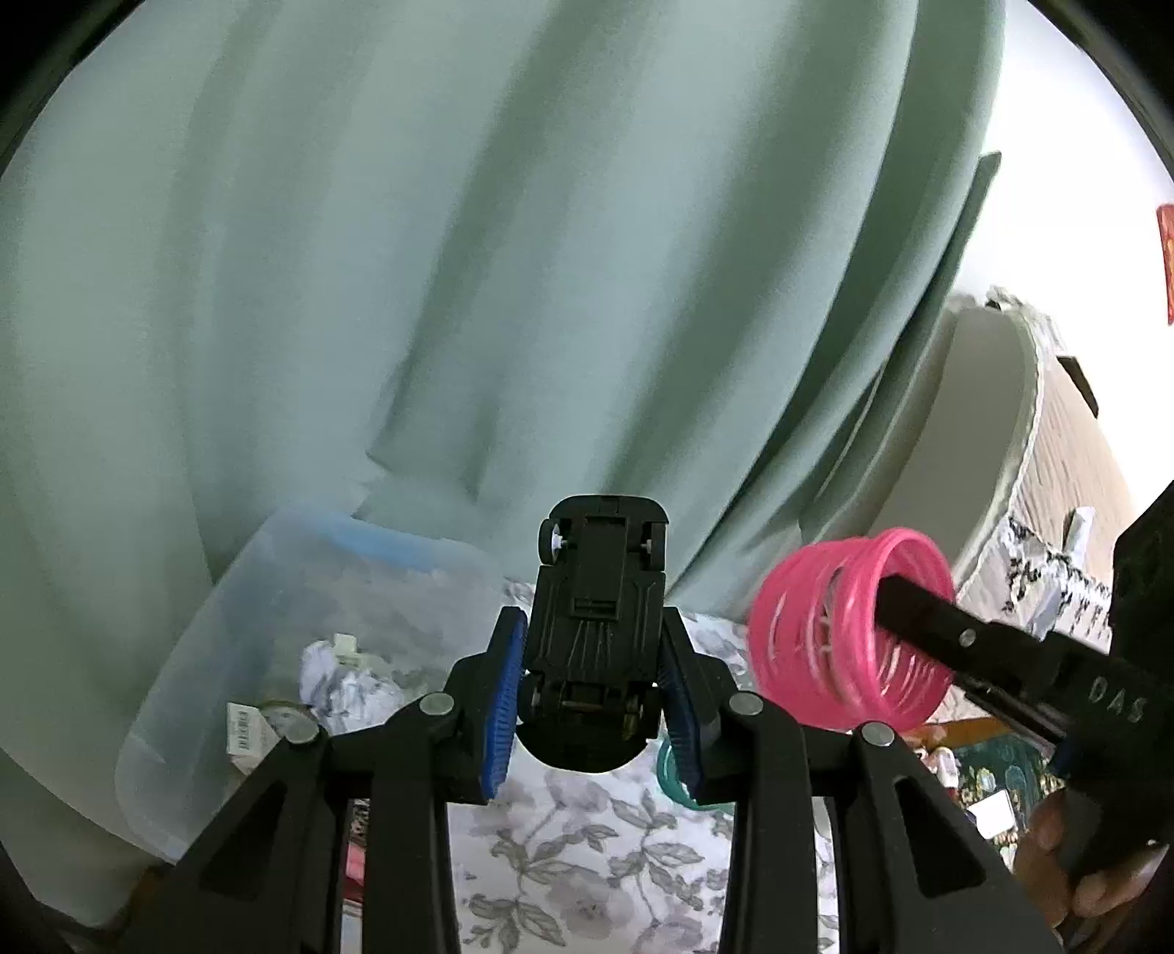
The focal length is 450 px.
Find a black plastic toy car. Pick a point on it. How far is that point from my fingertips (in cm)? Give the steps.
Where the fingertips would meet: at (582, 622), depth ≈ 13.1 cm
Black plastic toy car: at (599, 602), depth ≈ 11.0 cm
Forward = object depth − fingertip depth = 11.0 − 13.1 = -2.1 cm
Right of the fingertips ≈ 0.4 cm
Down from the fingertips ≈ -1.1 cm
Total distance = √(forward² + right² + down²) = √((-2.1)² + 0.4² + (-1.1)²) = 2.4 cm
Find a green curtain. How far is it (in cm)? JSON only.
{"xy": [441, 257], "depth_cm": 35.2}
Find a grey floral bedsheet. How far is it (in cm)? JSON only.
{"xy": [588, 867], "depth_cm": 29.3}
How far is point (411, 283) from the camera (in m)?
0.35
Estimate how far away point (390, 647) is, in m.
0.42
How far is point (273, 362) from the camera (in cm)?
30.8
